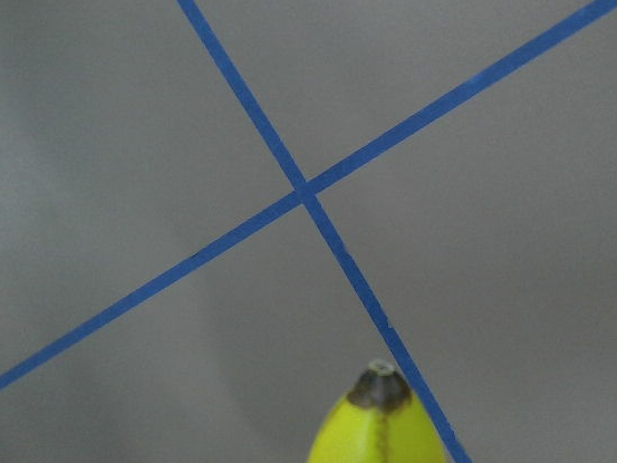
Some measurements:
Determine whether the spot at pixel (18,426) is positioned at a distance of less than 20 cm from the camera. no
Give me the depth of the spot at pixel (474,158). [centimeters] 30.9 cm
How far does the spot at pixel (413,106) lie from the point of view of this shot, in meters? 0.315 m
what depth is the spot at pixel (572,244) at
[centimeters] 30.1 cm
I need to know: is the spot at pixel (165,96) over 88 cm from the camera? no
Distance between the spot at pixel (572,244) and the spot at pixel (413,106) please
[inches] 5.0 in
